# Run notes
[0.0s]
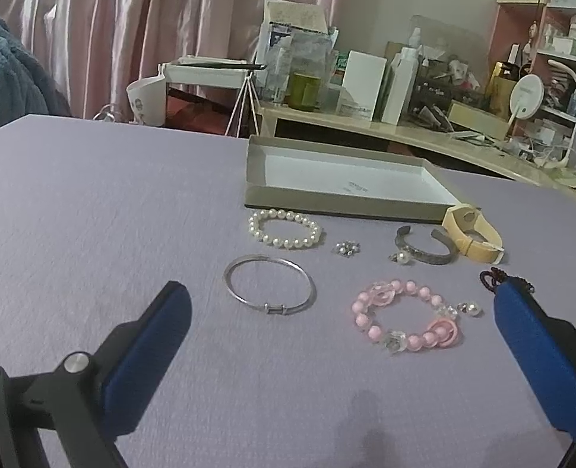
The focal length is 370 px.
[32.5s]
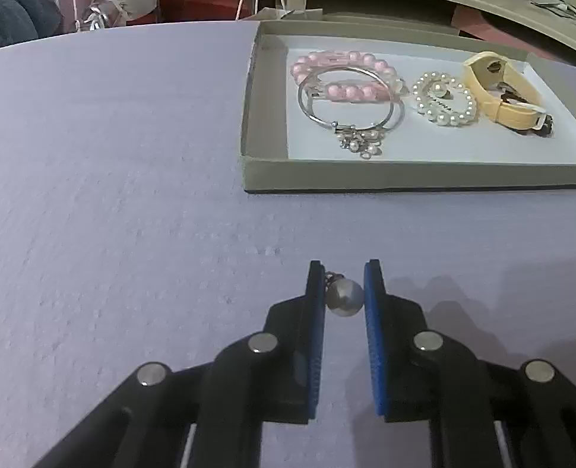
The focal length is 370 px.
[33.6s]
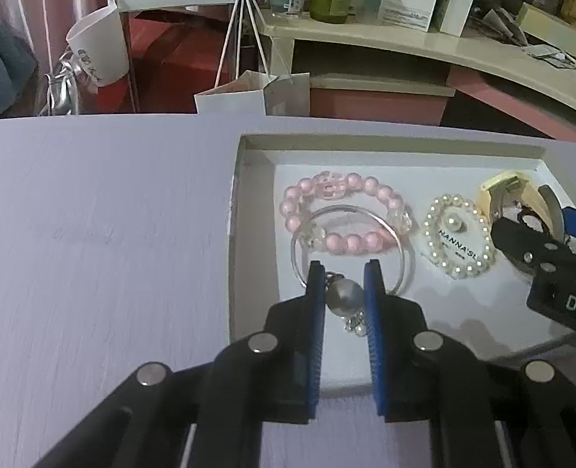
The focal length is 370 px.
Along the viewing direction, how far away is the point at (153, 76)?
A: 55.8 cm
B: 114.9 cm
A

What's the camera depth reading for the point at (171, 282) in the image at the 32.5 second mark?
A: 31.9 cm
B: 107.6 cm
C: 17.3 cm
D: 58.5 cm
C

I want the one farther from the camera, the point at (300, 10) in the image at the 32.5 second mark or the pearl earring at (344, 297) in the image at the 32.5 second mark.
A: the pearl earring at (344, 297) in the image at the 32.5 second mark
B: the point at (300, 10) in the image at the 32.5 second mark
B

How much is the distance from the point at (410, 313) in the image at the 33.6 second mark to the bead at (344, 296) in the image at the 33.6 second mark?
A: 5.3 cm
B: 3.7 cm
B

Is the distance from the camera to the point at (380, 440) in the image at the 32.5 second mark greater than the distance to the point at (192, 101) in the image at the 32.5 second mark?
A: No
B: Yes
A

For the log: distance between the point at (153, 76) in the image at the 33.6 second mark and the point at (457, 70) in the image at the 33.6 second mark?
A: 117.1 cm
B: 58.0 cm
B

